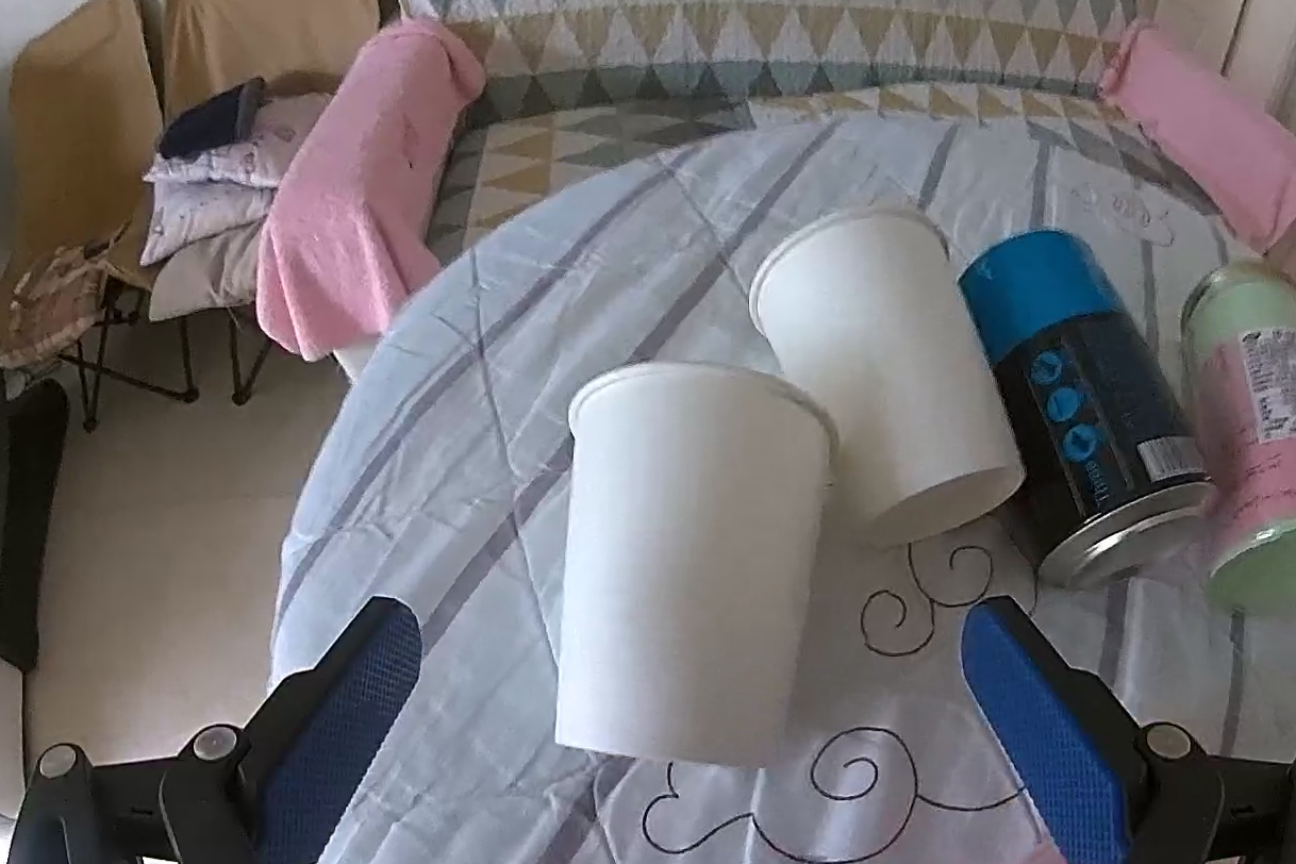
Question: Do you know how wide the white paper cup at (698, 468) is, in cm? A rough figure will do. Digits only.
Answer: 6

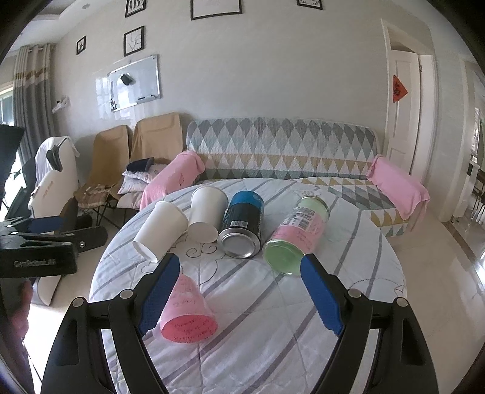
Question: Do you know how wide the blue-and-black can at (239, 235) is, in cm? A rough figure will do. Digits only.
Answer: 6

